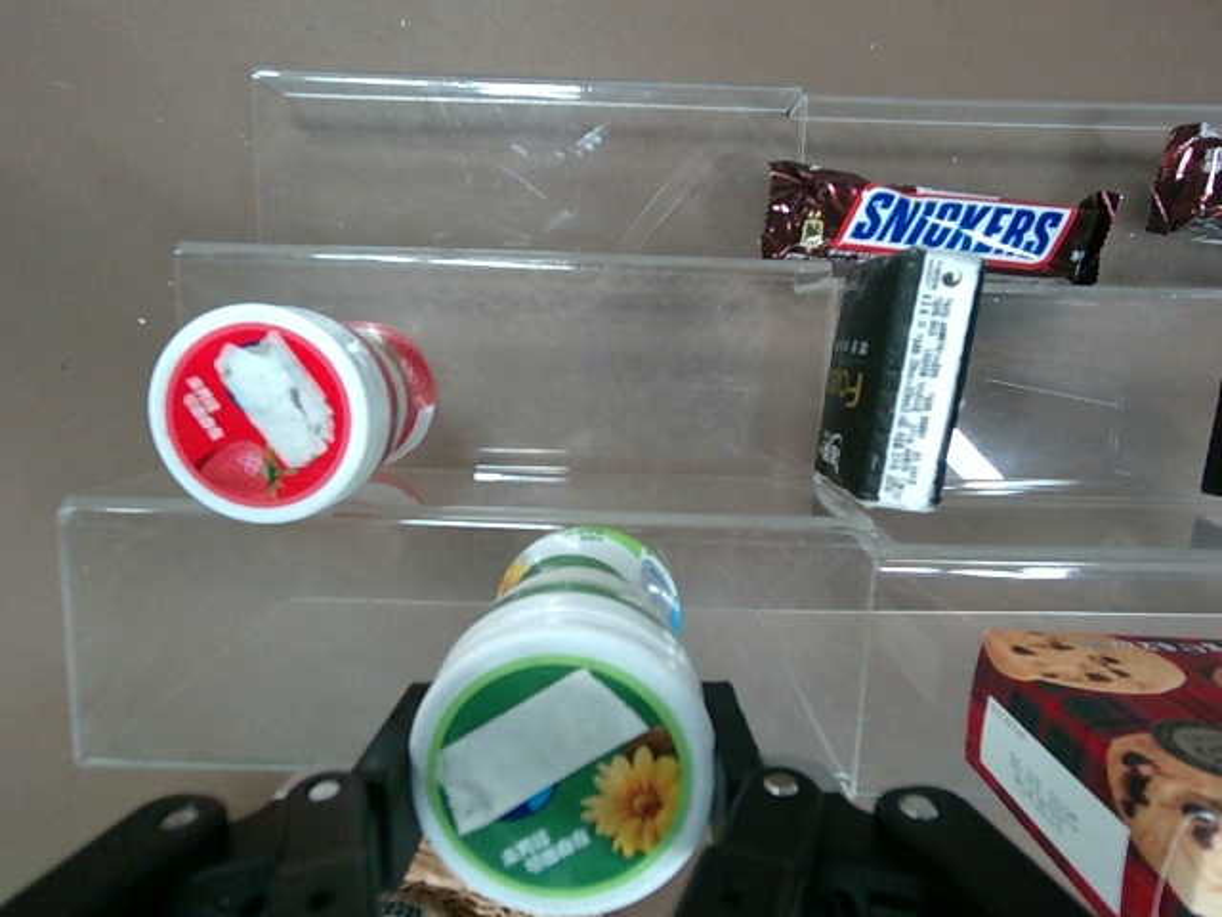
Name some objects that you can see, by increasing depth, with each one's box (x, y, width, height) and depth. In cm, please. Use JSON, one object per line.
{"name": "red cookie box", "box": [966, 630, 256, 287], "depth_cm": 15.6}
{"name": "white red-lidded bottle", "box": [147, 304, 288, 219], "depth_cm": 17.8}
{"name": "brown Snickers bar", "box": [762, 162, 359, 123], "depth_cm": 30.0}

